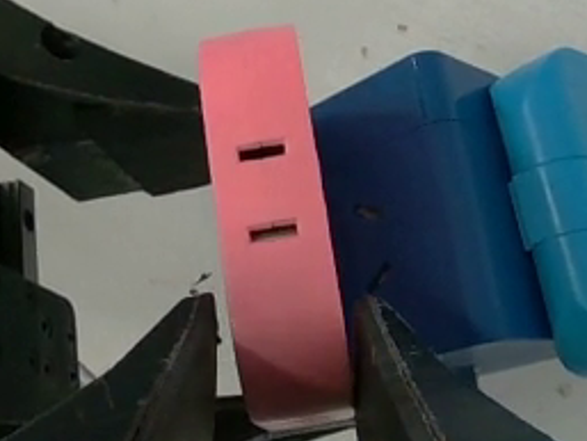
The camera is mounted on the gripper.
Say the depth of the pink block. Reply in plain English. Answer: It's about 0.130 m away.
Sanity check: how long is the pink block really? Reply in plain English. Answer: Around 0.061 m, longest side.
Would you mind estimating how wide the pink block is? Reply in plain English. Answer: It's about 0.016 m across.
